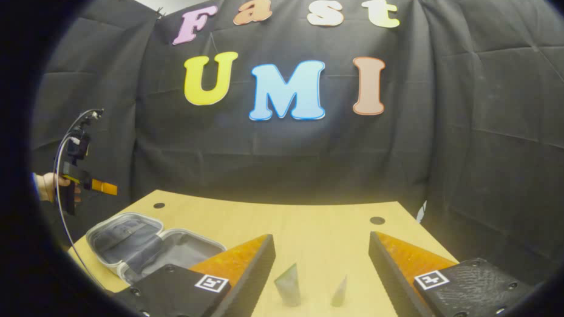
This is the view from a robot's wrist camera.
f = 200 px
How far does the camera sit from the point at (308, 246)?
The camera is 50.0 centimeters from the point at (308, 246).
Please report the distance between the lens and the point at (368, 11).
It's roughly 66.8 centimeters from the lens.
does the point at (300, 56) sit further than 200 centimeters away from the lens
No
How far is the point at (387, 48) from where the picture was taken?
The depth is 69.4 centimeters.
